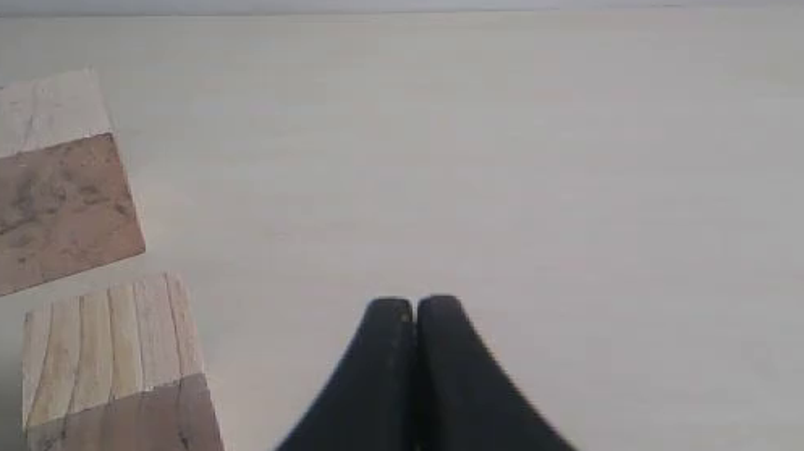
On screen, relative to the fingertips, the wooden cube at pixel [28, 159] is higher.
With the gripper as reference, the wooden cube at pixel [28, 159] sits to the left.
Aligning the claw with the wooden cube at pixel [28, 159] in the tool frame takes 16.8 cm left and 6.3 cm down.
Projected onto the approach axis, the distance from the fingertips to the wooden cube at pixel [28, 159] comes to 23.9 cm.
